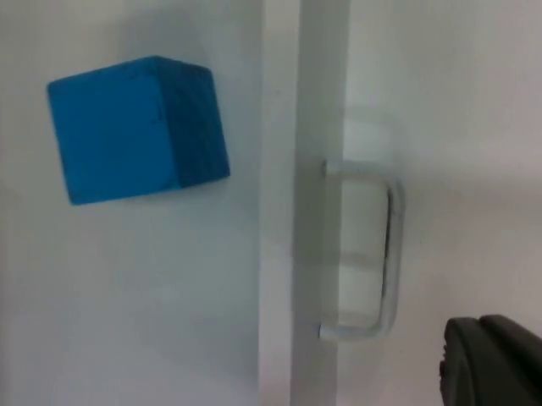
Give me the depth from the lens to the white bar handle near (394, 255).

21.9 centimetres

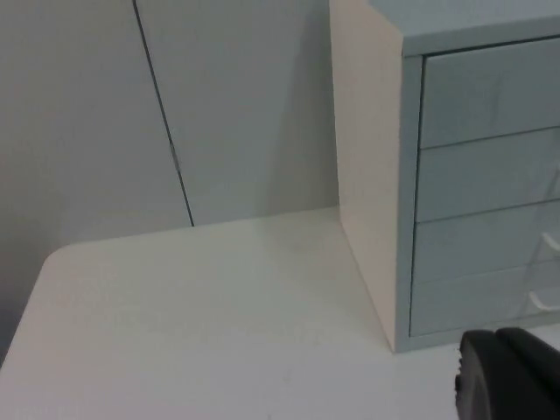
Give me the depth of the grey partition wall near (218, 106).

70.5 centimetres

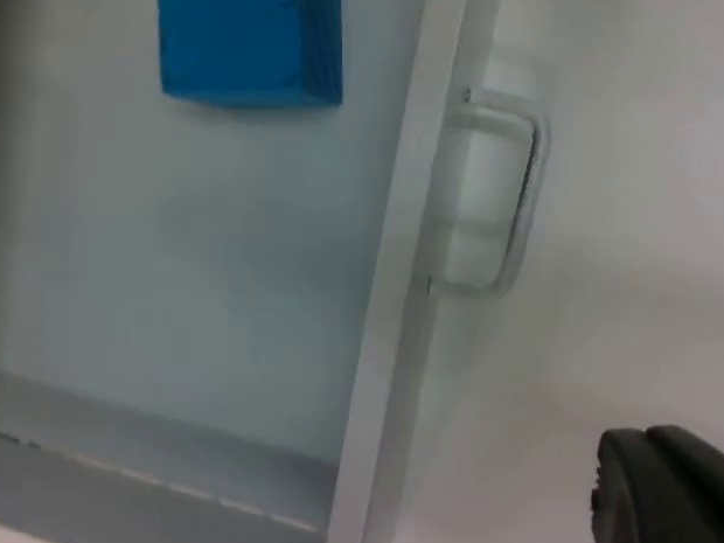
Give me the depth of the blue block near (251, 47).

24.3 centimetres

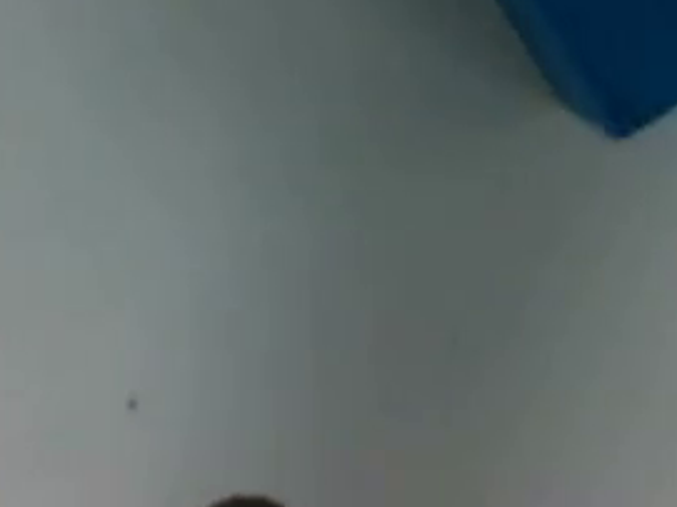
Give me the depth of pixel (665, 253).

29.5 centimetres

